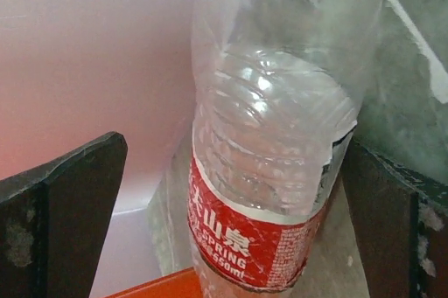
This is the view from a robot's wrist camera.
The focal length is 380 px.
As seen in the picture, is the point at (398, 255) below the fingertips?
yes
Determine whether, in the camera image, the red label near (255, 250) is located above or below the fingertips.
below
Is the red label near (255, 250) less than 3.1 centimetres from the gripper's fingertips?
no
